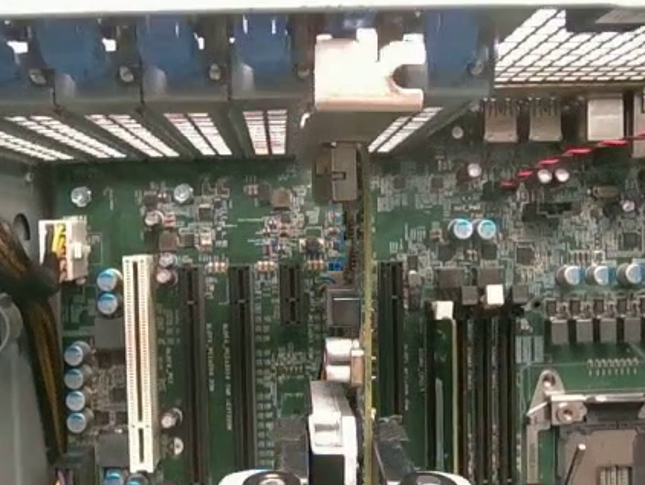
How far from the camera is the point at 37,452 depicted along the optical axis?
0.763ft

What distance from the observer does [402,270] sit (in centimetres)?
24.5

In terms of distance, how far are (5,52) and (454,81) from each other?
101 millimetres

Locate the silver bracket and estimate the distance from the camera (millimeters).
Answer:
(366, 72), 129 millimeters

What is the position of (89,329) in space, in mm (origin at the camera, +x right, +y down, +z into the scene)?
(-96, 36, 243)

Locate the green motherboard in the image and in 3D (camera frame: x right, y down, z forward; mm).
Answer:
(259, 247), at (-26, 2, 248)

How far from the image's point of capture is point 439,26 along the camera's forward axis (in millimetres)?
128

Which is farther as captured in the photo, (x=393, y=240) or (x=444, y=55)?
(x=393, y=240)

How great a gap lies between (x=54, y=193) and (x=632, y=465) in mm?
268

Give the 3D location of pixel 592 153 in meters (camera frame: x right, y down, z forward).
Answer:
(0.113, -0.037, 0.255)

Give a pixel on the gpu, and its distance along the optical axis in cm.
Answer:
(337, 453), 13.4 cm

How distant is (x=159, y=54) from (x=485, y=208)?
0.542ft

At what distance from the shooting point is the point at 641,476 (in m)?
0.257

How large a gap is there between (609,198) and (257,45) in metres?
0.187

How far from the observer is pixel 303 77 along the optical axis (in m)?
0.141

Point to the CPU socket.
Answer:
(610, 453)

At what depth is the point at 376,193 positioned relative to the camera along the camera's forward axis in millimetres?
251

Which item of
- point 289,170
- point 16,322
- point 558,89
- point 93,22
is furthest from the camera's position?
point 289,170

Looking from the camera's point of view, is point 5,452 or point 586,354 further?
point 586,354

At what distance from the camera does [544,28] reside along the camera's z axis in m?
0.161

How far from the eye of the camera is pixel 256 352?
248 mm
